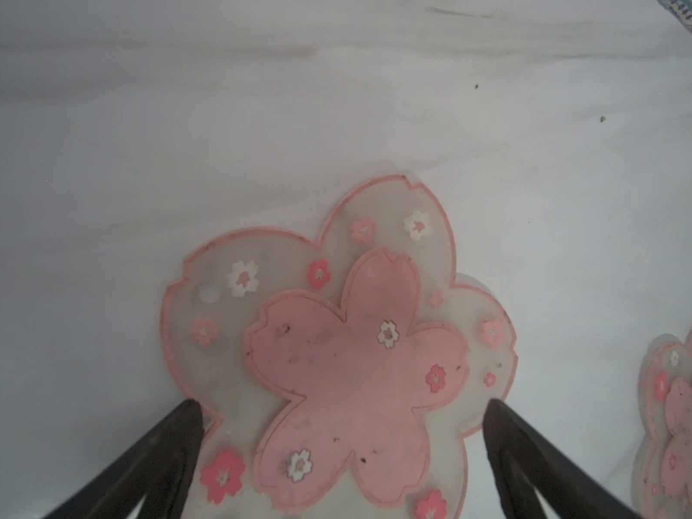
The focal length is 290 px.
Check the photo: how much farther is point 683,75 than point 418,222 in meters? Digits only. 0.081
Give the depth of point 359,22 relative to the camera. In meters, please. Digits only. 0.120
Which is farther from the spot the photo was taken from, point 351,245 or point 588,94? point 588,94
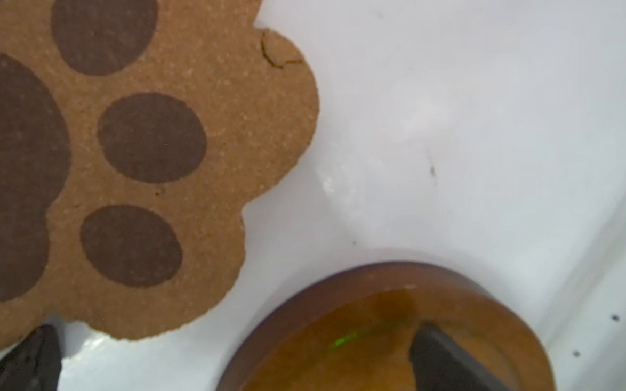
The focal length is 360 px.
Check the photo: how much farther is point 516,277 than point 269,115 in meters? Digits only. 0.049
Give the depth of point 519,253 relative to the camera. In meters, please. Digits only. 0.131
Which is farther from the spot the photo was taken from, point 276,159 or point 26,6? point 276,159
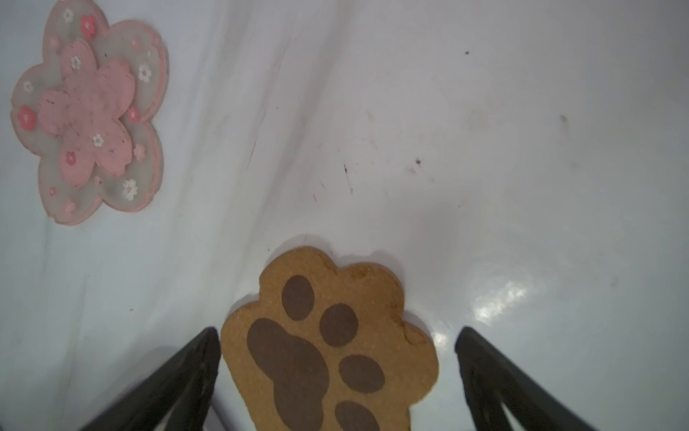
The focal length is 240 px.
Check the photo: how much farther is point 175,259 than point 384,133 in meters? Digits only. 0.040
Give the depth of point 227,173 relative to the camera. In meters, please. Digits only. 0.151
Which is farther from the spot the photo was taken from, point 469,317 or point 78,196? point 78,196
